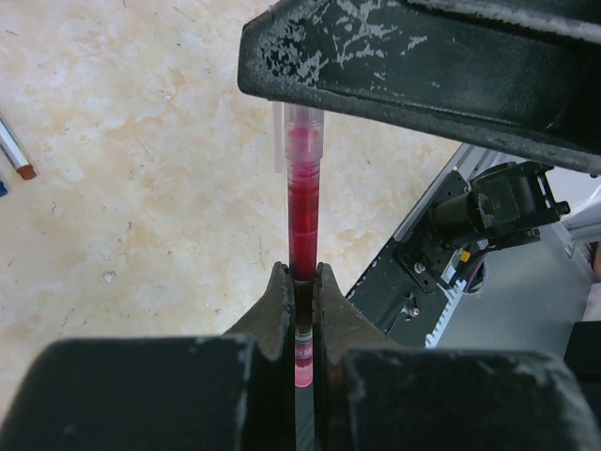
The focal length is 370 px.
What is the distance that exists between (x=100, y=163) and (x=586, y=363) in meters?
0.691

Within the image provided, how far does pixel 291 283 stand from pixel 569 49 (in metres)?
0.093

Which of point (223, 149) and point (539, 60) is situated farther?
point (223, 149)

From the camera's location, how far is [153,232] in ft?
0.996

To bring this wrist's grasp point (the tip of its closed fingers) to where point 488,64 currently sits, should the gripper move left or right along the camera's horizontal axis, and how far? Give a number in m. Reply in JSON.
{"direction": "right", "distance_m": 0.038}

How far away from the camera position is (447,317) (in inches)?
18.07

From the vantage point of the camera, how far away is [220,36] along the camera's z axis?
390 mm

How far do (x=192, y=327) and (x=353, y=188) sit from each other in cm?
23.9

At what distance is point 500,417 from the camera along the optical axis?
0.030 meters

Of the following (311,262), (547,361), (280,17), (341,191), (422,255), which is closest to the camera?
(547,361)

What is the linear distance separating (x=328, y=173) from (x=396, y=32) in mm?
349

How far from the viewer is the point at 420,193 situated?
19.67 inches

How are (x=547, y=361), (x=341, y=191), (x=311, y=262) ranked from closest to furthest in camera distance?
1. (x=547, y=361)
2. (x=311, y=262)
3. (x=341, y=191)

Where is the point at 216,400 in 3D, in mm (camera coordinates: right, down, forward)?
(-8, 15, 31)

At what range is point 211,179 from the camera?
343mm

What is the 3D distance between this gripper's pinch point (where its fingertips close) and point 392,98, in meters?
0.086

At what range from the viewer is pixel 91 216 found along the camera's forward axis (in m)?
0.282

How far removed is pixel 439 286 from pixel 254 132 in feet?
0.958

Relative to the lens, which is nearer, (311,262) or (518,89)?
(518,89)

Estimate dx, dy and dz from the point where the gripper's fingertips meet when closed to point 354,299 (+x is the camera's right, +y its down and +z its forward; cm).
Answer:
(5.2, 5.9, 24.5)

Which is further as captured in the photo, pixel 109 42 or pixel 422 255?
pixel 422 255

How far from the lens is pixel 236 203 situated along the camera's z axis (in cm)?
35.1

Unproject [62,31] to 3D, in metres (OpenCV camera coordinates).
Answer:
(-0.204, -0.163, 0.305)

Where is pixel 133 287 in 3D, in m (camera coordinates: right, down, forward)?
(-0.134, 0.048, 0.286)

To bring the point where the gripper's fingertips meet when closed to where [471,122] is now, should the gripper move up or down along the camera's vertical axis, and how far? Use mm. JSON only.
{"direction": "up", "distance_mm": 41}

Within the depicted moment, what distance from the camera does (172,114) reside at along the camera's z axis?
338 millimetres
